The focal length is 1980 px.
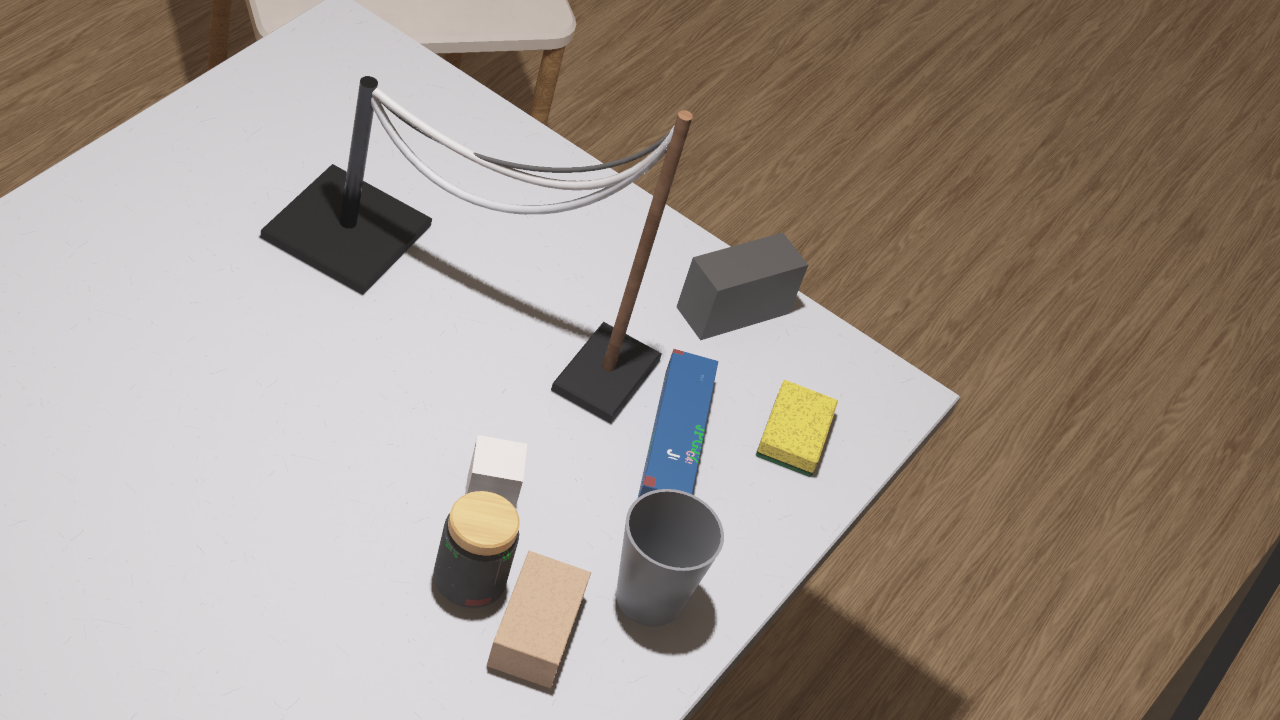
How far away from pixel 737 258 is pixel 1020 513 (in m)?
1.050

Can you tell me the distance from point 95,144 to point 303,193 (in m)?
0.222

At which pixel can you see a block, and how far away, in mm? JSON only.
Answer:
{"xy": [741, 285], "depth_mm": 2017}

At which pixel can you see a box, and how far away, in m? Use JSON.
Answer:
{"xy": [679, 423], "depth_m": 1.924}

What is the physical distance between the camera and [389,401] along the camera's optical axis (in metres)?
1.913

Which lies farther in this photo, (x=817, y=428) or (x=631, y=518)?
(x=817, y=428)

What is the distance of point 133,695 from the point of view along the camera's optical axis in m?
1.645

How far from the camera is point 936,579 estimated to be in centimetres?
280.6

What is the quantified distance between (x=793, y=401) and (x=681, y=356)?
0.399ft

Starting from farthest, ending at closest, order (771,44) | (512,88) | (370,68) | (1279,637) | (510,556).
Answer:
(771,44) → (512,88) → (1279,637) → (370,68) → (510,556)

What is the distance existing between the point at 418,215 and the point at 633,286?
298 mm

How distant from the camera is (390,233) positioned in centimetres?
204.2

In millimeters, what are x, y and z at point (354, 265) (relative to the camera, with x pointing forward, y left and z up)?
(2001, 288, 95)

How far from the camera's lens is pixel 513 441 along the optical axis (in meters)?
1.833

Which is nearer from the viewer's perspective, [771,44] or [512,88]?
[512,88]

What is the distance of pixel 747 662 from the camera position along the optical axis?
2642 millimetres

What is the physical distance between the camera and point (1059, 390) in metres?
3.114

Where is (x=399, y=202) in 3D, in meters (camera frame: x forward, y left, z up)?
(2.075, 0.252, 0.165)

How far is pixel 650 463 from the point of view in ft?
6.176
